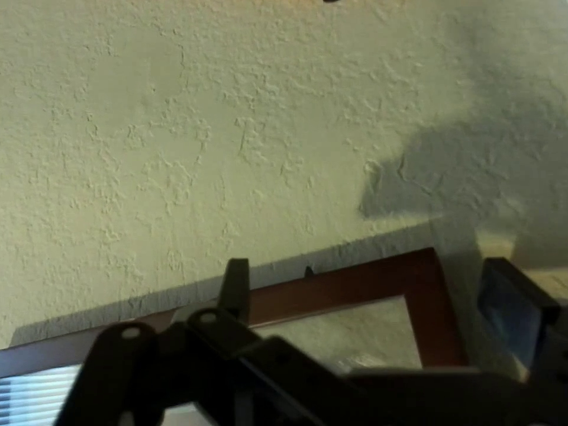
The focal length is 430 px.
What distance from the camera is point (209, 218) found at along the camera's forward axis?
0.826ft

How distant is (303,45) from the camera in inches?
9.81

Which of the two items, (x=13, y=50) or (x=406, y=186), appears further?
(x=13, y=50)

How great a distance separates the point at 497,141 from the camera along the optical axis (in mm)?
195

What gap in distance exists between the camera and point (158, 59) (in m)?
0.296

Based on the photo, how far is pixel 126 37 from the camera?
0.315 metres

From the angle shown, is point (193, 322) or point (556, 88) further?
point (556, 88)

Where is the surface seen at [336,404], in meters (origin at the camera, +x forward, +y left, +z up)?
(0.077, -0.009, -0.034)

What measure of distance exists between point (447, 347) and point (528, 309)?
0.177 feet

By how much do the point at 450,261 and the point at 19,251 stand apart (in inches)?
11.56

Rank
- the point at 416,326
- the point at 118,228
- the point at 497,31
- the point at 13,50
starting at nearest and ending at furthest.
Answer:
the point at 416,326 < the point at 497,31 < the point at 118,228 < the point at 13,50

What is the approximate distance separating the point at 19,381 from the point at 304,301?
189 millimetres

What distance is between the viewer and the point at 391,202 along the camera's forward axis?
0.686ft

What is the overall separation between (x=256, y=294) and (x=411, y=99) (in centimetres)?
12.4

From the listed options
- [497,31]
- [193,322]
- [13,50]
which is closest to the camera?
[193,322]

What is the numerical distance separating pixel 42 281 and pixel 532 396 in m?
0.306

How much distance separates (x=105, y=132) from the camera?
30.4 cm

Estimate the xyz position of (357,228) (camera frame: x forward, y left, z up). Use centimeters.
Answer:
(21.4, -3.6, -0.8)

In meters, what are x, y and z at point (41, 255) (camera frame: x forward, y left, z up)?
(0.306, 0.170, -0.030)

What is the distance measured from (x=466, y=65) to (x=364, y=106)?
0.051 m

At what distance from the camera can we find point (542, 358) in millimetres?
91

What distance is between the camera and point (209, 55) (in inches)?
10.92

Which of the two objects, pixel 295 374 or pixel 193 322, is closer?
pixel 295 374
